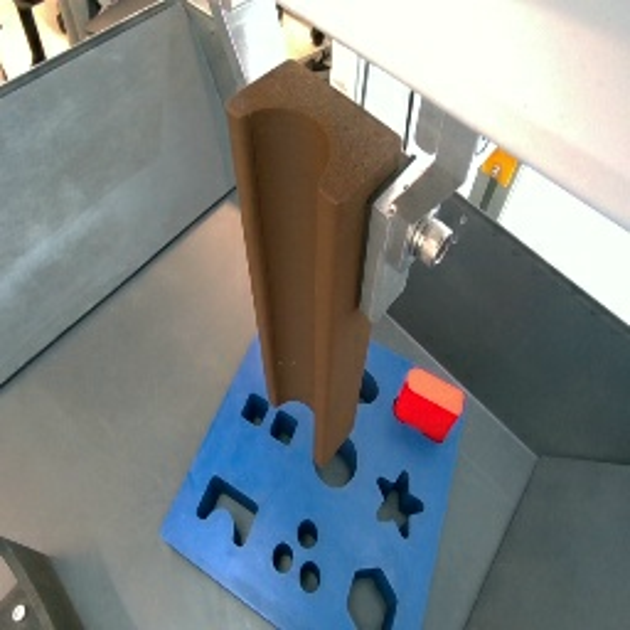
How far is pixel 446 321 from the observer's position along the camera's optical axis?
1.482 ft

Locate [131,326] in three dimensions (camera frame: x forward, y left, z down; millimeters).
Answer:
(489, 225, 11)

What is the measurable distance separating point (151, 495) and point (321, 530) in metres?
0.186

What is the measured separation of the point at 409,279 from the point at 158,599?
369mm

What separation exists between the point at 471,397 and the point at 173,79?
0.513m

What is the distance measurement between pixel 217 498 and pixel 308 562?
0.360 feet

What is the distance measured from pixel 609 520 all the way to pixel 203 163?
57.2 cm

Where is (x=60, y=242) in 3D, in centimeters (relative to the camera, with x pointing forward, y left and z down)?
(47.3, 30.8, -6.8)

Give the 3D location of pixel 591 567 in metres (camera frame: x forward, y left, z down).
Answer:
(0.329, -0.245, 0.163)

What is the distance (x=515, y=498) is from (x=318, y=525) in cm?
22.4

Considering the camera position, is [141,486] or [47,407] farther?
[47,407]

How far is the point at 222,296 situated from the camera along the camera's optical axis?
1.680 ft

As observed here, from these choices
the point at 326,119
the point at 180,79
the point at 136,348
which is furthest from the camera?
the point at 180,79

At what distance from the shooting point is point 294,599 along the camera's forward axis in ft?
1.059

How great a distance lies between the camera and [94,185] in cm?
49.2

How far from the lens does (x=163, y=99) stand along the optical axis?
21.09 inches

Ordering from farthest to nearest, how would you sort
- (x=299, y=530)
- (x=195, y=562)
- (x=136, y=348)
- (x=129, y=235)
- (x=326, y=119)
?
(x=129, y=235) > (x=136, y=348) > (x=299, y=530) > (x=195, y=562) > (x=326, y=119)

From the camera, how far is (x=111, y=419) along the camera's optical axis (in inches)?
17.19

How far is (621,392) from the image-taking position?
1.150 ft

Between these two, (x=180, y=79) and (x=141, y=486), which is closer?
(x=141, y=486)

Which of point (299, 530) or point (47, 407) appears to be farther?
point (47, 407)

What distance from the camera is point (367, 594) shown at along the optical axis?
36.5cm

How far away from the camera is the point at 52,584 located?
0.348 meters
